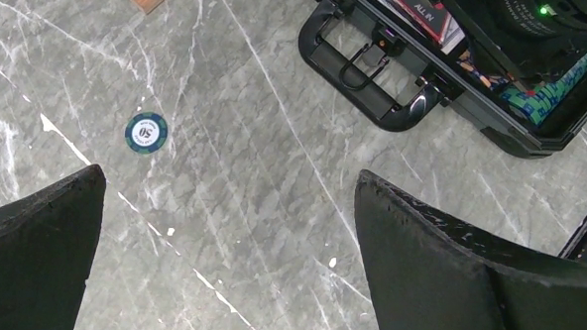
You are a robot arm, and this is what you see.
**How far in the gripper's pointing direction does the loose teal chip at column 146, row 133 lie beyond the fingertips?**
about 16.8 centimeters

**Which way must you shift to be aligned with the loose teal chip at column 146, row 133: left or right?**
left

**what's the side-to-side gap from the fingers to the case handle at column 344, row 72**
right by 9.3 centimeters

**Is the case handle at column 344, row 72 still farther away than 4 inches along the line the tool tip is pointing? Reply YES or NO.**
YES

